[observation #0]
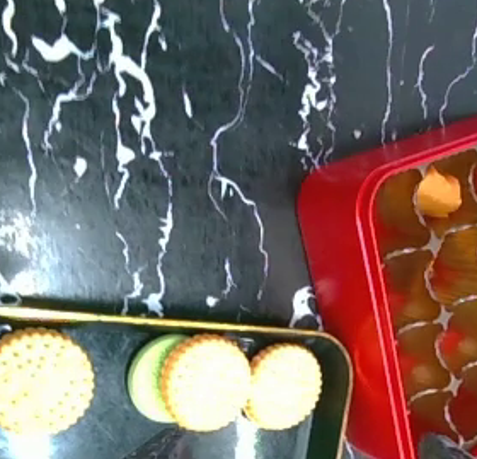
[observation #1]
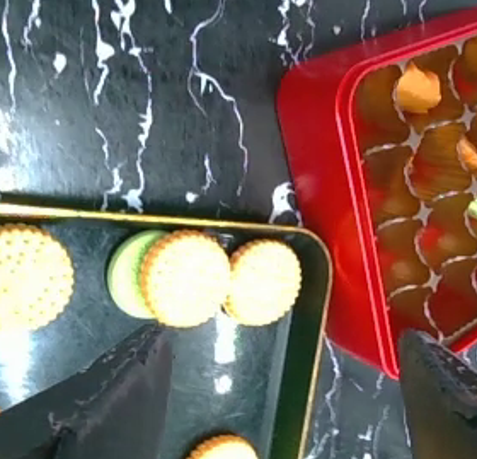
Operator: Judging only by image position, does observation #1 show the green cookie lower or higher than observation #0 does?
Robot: Higher.
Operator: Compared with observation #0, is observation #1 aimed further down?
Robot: Yes.
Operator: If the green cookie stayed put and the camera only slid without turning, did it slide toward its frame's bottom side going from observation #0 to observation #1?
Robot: Yes.
